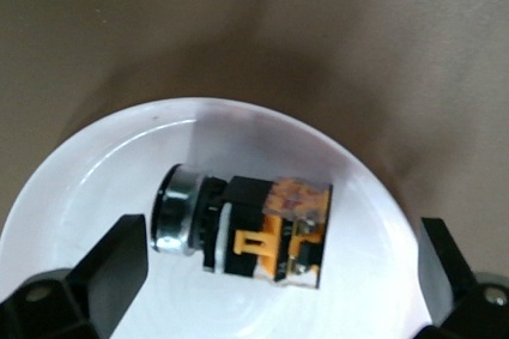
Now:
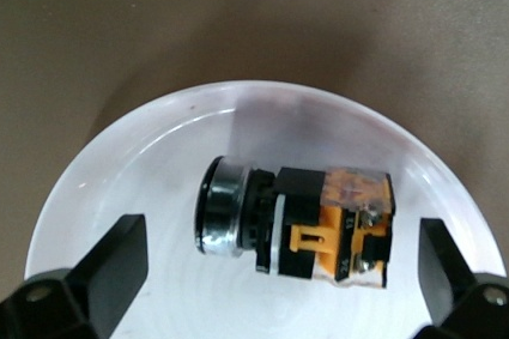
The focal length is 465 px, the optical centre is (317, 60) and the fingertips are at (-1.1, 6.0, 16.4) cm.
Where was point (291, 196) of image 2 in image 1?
[236, 205]
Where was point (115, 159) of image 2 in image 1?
[82, 163]
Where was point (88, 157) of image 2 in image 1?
[56, 161]
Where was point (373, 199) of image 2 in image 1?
[311, 209]
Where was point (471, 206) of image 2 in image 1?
[401, 218]
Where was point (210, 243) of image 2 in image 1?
[163, 243]
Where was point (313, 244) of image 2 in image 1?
[255, 248]
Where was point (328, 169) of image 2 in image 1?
[277, 179]
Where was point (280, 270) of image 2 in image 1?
[226, 269]
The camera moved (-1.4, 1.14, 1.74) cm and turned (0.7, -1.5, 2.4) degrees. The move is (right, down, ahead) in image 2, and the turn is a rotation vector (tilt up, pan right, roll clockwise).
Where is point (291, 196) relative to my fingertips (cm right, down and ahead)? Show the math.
Same point in image 1: (236, 205)
Lens distortion: small
Corrected for the turn = (236, 205) rotated by (-0.7, 1.5, -2.4) degrees = (254, 214)
Shift in x = 254 - 291 = -37 px
Pixels from centre = 254 - 317 = -63 px
Depth = (focal length · move right - pixels from centre · move ahead) / shift = (465 · (-1.4) - (-63) · 1.74) / (-37) = (-651 - (-109.62)) / (-37) = -541.38 / (-37) = 14.6 cm
Right of the camera = (x - centre x) · depth / focal length = (291 - 317) · 14.6 / 465 = -0.8 cm
Down from the camera = (y - centre y) · depth / focal length = (196 - 60) · 14.6 / 465 = 4.3 cm
From the fingertips = (right, down, depth) - fingertips = (-0.8, 4.3, 14.6) - (-1.1, 6.0, 16.4) = (0.3, -1.7, -1.8) cm
If I closed now, would that point be between the fingertips? no
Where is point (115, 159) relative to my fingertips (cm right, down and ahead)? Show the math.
Same point in image 1: (82, 163)
Lens distortion: small
Corrected for the turn = (82, 163) rotated by (-0.7, 1.5, -2.4) degrees = (101, 177)
Shift in y = 177 - 159 = 18 px
Pixels from centre = 177 - 60 = 117 px
Depth = (focal length · move down - pixels from centre · move ahead) / shift = (465 · 1.14 - 117 · 1.74) / 18 = (530.1 - 203.58) / 18 = 326.52 / 18 = 18.1 cm
Right of the camera = (x - centre x) · depth / focal length = (115 - 317) · 18.1 / 465 = -7.9 cm
Down from the camera = (y - centre y) · depth / focal length = (159 - 60) · 18.1 / 465 = 3.9 cm
From the fingertips = (right, down, depth) - fingertips = (-7.9, 3.9, 18.1) - (-1.1, 6.0, 16.4) = (-6.8, -2.1, 1.7) cm
If I closed now, would that point be between the fingertips? no
